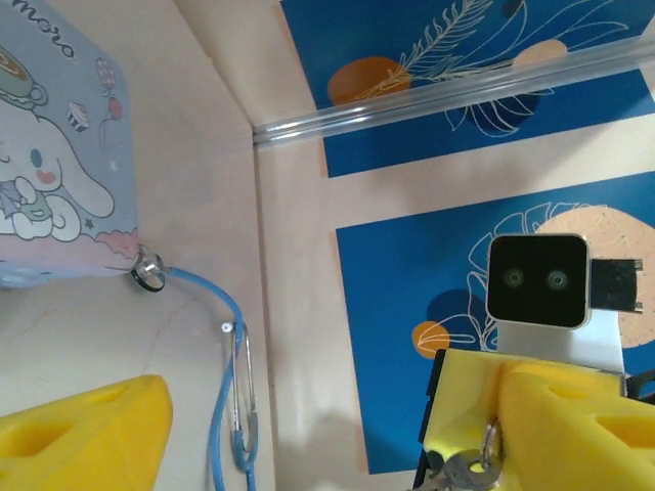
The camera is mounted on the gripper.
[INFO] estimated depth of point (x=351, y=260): 29.5 inches
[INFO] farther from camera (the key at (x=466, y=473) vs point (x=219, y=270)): point (x=219, y=270)
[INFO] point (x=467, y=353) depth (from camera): 4.7 inches
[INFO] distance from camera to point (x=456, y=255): 28.3 inches
